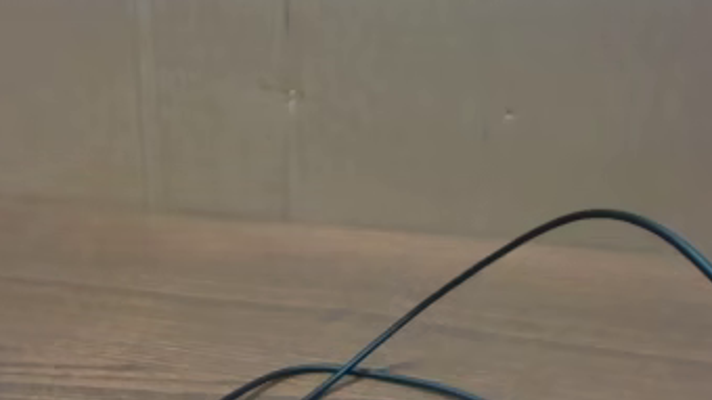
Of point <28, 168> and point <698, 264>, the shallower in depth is point <698, 264>.
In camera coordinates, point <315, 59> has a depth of 60.6 cm.
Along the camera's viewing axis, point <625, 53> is 56.2 cm out.
